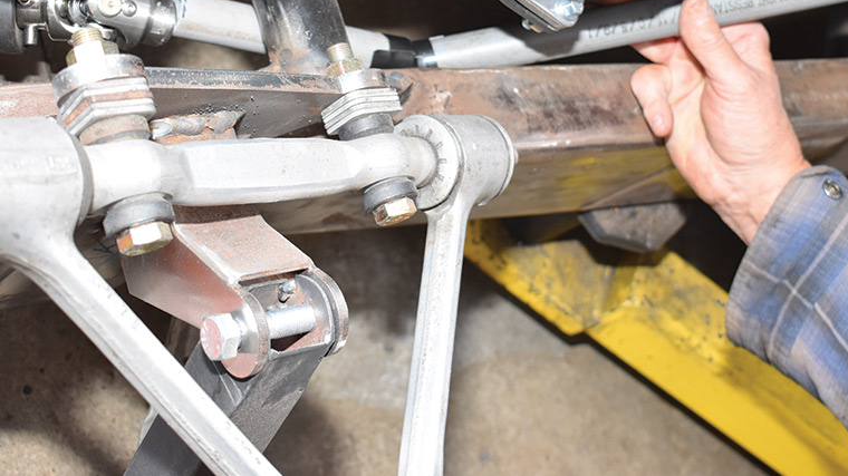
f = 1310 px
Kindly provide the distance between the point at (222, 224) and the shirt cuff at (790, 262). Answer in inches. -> Around 15.5 in, point to point.
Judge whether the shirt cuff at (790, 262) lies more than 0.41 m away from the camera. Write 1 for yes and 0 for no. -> 1
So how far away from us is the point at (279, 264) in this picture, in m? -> About 0.595 m from the camera.
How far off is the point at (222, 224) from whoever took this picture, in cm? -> Estimated at 60.6 cm.
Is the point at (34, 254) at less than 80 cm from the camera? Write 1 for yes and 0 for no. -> 1
